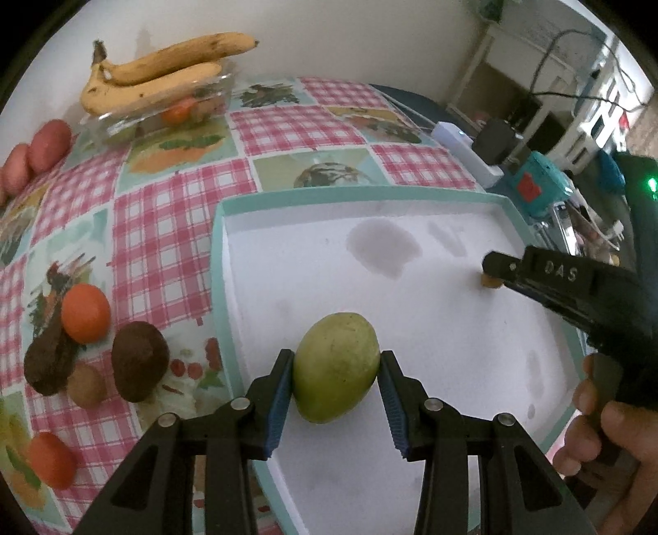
Estimate the distance between the camera and the green fruit at column 337, row 357. Reply in plain English.

Estimated at 10.1 centimetres.

Is the green fruit at column 337, row 357 more than 2 centimetres wide, edge to edge? (yes/no)

yes

